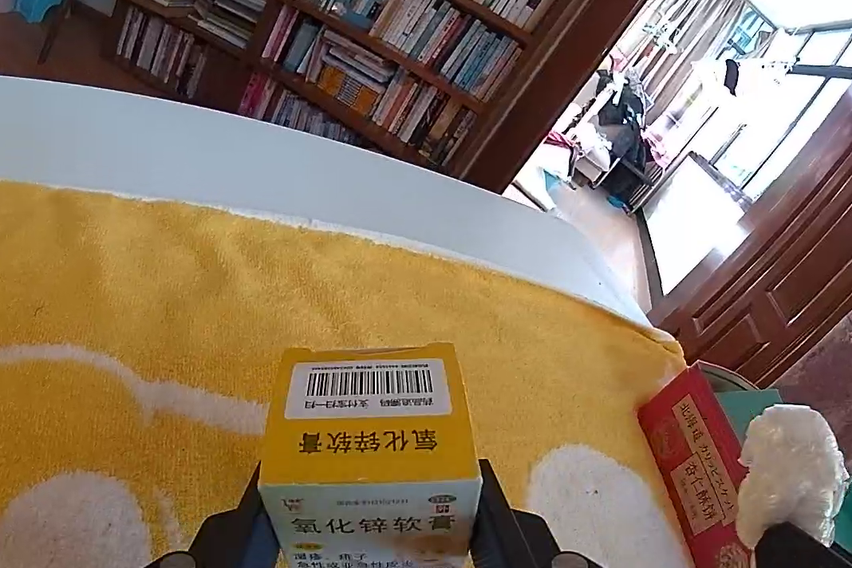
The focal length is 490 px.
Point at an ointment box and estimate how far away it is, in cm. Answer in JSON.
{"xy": [371, 470], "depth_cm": 9.4}
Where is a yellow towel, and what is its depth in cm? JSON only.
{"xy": [7, 342], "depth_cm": 14.7}
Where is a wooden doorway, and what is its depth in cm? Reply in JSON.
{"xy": [758, 79], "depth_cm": 203.5}
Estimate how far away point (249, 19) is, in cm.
137.7
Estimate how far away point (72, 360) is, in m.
0.157
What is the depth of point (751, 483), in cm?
11.6
